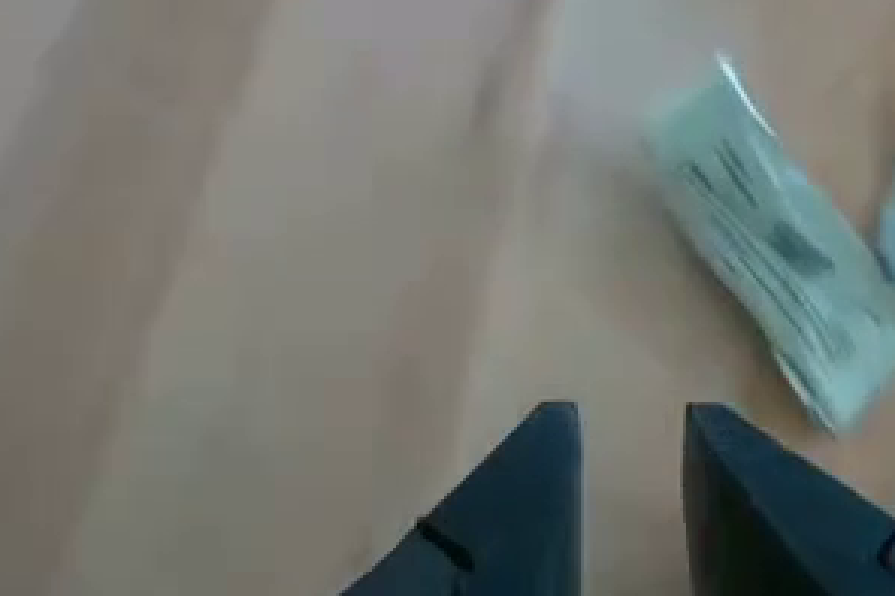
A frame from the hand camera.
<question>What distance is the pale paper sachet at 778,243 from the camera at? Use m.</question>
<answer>Seen from the camera, the pale paper sachet at 778,243 lies at a depth of 0.163 m.</answer>
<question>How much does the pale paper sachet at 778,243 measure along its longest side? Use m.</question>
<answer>In the real world, the longest dimension of the pale paper sachet at 778,243 is about 0.057 m.</answer>
